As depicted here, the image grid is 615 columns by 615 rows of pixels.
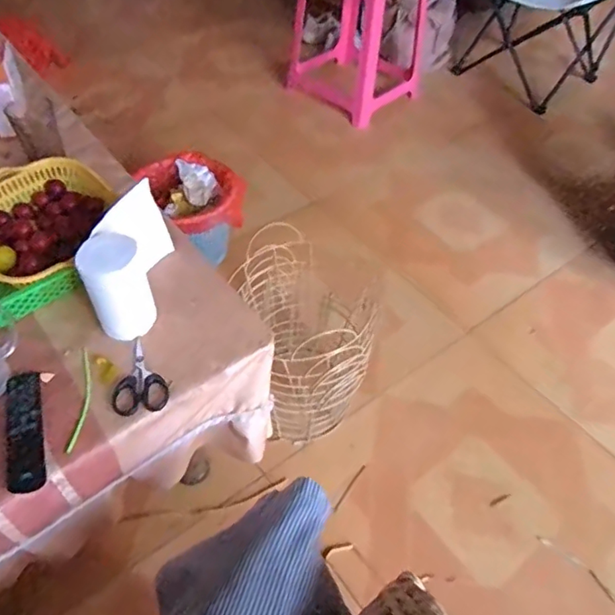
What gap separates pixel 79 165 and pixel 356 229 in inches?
31.85

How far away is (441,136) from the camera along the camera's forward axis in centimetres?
175.2

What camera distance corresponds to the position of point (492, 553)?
0.967 meters

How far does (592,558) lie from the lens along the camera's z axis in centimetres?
95.3

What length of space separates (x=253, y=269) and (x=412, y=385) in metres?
0.445

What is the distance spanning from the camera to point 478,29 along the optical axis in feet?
6.627

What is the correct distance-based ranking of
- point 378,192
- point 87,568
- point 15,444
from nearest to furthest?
point 15,444, point 87,568, point 378,192

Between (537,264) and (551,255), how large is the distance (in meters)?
0.058

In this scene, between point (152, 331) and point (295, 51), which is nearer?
point (152, 331)

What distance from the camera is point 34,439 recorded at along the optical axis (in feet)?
1.872

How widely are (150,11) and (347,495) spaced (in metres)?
1.976

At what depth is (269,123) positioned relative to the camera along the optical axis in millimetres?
1780

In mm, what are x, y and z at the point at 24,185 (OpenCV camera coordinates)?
(-408, -177, 748)

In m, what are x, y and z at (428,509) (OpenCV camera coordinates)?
(0.233, 0.389, 1.023)

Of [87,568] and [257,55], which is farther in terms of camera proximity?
[257,55]

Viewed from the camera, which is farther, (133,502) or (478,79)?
(478,79)

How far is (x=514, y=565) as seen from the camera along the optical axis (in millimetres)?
948

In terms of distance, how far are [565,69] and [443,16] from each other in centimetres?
48.0

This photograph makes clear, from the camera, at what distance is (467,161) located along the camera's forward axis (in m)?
1.682

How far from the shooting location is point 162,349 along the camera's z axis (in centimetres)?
68.0

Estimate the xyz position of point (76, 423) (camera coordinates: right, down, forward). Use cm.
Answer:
(-26.5, 13.3, 59.9)

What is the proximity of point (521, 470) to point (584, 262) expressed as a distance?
0.649 m

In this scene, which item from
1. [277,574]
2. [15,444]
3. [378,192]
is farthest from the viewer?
[378,192]
